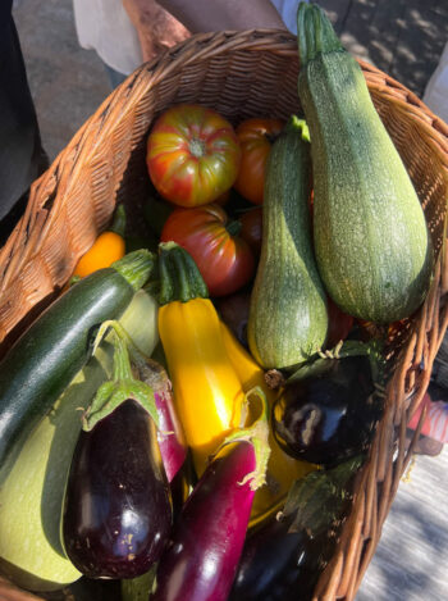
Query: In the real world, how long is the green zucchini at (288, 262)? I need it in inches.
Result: 8.0 inches
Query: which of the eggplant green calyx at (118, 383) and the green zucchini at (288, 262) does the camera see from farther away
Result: the green zucchini
